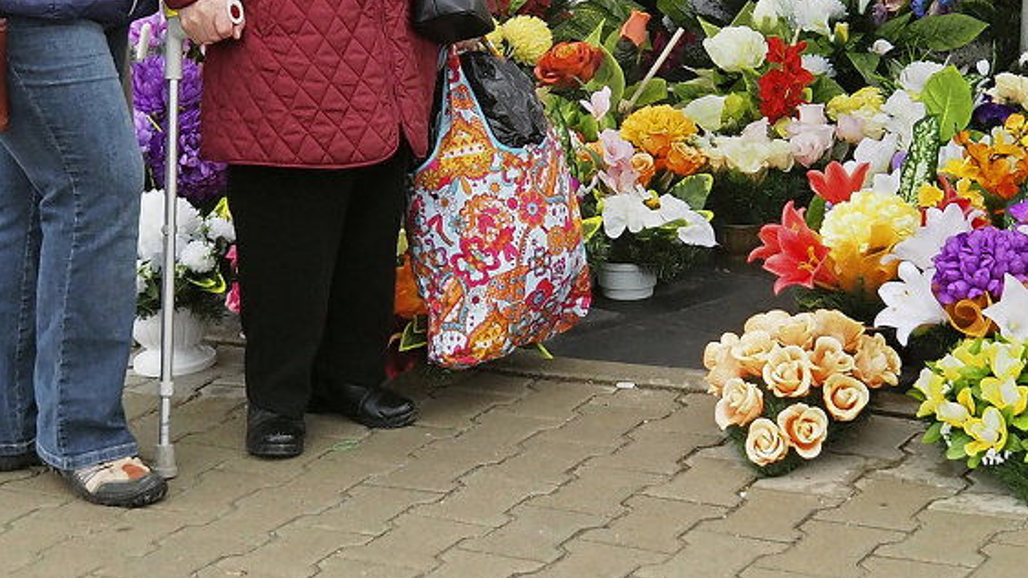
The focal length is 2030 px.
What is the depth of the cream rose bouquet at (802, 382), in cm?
359.2
